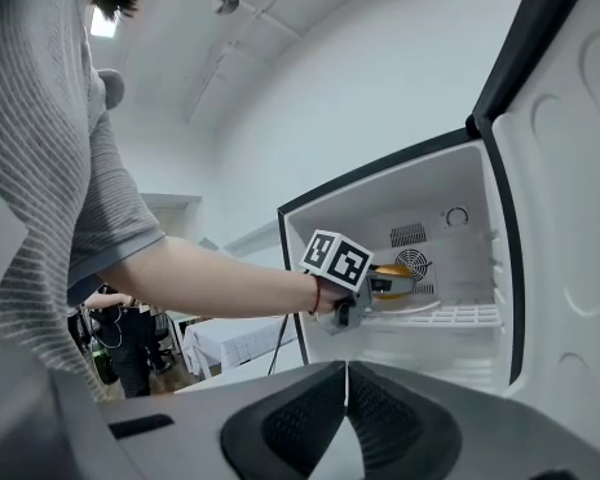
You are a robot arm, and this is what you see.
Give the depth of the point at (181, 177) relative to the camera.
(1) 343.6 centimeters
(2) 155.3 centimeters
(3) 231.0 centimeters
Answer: (3) 231.0 centimeters
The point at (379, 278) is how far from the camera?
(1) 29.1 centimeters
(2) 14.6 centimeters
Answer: (1) 29.1 centimeters
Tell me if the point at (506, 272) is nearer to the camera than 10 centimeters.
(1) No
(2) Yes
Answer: (1) No
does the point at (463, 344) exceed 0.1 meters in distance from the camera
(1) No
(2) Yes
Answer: (2) Yes
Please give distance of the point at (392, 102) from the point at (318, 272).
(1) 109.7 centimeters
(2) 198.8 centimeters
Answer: (1) 109.7 centimeters
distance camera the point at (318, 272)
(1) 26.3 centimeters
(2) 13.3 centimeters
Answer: (1) 26.3 centimeters
